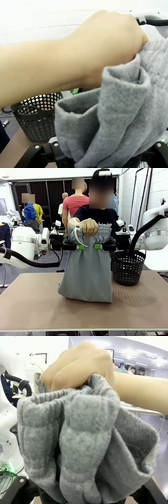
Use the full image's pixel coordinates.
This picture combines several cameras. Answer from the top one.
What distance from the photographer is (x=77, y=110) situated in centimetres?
7.6

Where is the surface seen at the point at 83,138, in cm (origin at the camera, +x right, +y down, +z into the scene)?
(0.0, 3.3, 7.1)

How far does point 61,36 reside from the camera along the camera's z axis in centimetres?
163.9

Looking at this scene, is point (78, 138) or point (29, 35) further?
point (29, 35)

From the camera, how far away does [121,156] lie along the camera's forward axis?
0.07 meters

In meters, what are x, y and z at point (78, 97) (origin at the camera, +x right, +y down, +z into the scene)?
(-0.003, 0.008, 0.076)

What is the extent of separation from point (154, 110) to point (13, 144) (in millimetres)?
646

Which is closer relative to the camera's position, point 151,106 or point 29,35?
point 151,106

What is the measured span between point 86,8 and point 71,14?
217 millimetres

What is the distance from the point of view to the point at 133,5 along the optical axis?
139.9 cm

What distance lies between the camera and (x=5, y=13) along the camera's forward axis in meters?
1.53

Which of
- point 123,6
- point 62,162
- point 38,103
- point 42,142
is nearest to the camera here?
point 62,162

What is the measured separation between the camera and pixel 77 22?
1.55 meters

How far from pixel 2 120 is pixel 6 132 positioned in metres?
0.34

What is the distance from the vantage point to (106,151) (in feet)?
0.21

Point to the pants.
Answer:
(122,115)

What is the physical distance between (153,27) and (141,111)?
5.923ft

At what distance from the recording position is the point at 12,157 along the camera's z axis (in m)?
0.43
